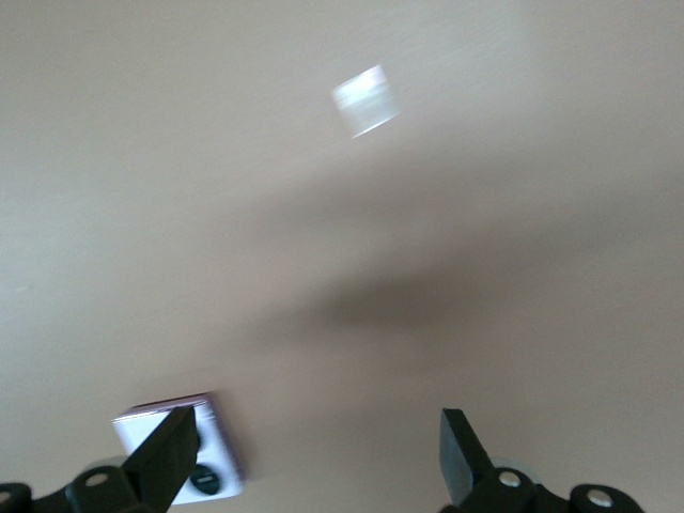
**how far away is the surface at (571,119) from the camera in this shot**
Approx. 22.3 centimeters

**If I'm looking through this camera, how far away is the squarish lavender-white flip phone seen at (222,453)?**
Approx. 31.3 centimeters

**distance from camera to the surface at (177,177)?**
Approx. 25.9 centimeters

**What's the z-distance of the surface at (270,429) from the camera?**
Approx. 31.1 centimeters

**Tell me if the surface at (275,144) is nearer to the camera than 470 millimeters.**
Yes

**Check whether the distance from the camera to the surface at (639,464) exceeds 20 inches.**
No

